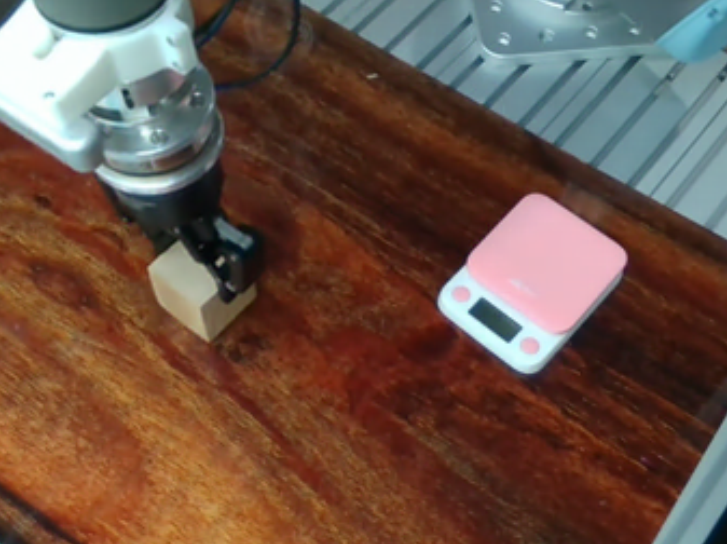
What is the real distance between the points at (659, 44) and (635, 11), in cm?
3.7
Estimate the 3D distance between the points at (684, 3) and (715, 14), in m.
0.028
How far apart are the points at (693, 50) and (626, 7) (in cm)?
7.8
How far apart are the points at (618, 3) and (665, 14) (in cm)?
6.1
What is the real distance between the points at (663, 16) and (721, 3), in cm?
5.4
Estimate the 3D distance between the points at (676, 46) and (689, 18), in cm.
3.0
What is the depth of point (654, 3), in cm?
87.7
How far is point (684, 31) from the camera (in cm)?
86.8
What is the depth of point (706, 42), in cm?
87.9
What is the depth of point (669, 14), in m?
0.873
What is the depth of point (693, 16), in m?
0.857
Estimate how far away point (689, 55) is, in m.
0.888
